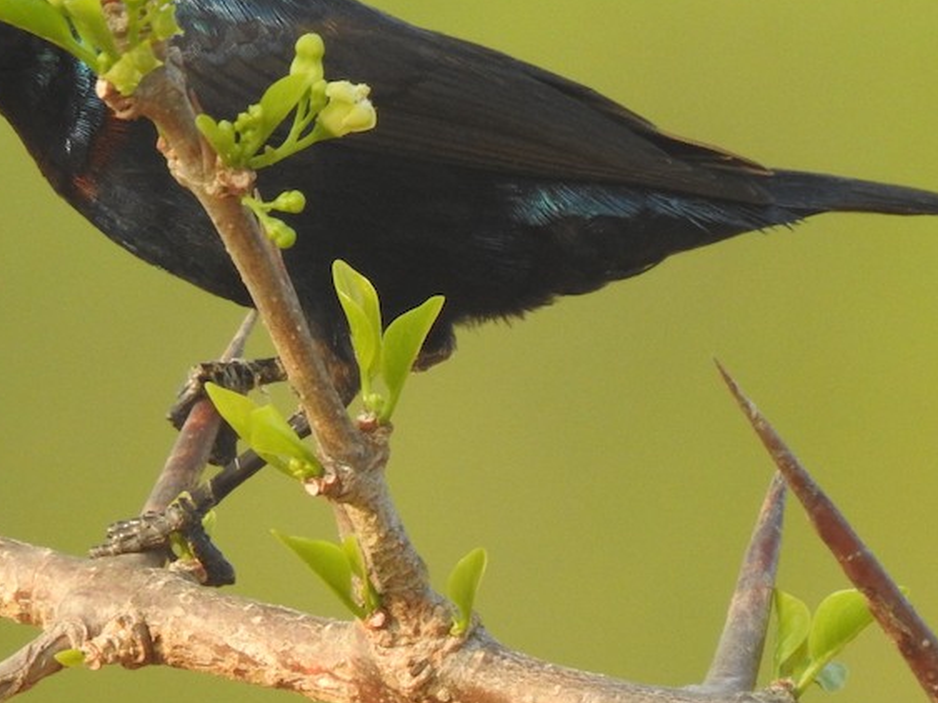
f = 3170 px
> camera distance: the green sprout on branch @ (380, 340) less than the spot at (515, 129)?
yep
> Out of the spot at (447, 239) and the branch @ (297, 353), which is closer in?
branch @ (297, 353)
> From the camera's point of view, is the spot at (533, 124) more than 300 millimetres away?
yep
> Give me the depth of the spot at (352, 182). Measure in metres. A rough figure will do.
0.38
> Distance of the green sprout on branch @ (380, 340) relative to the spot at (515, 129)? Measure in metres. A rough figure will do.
0.12
